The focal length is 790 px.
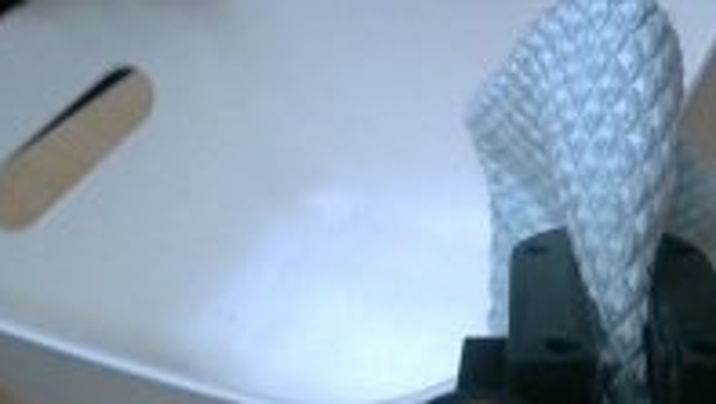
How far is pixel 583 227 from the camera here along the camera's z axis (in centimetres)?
9.3

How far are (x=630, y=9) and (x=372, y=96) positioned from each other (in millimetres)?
257

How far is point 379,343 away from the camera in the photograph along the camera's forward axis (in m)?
0.33

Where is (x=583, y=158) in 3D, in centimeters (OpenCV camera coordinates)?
(2.8, -0.6, 9.5)

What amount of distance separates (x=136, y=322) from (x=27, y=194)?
0.24 meters

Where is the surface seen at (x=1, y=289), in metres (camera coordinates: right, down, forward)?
(-0.126, 0.033, 0.316)

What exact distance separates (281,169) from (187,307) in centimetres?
7.8

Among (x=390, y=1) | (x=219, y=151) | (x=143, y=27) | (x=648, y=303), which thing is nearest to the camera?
(x=648, y=303)

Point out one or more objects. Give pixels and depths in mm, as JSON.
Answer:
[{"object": "cloth", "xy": [608, 136], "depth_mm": 93}]

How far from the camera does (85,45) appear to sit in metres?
0.34

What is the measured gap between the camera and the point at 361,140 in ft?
1.22

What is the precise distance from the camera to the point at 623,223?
9.0 cm

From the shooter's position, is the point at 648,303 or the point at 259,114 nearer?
the point at 648,303

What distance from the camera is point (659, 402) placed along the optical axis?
76 mm

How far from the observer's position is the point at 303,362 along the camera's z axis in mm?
337

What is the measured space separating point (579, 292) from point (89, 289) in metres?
0.29

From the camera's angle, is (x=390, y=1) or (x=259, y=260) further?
(x=259, y=260)

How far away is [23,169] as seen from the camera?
23.03 inches
